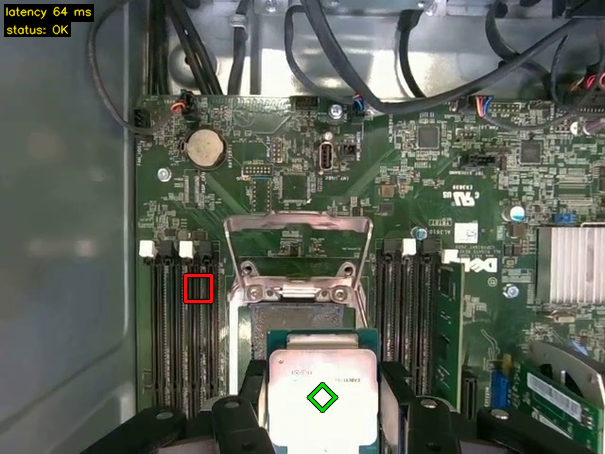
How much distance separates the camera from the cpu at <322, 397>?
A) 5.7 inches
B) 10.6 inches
A)

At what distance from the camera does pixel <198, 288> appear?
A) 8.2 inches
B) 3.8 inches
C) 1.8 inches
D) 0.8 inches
A)

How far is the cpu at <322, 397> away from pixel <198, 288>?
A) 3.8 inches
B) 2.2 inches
A)

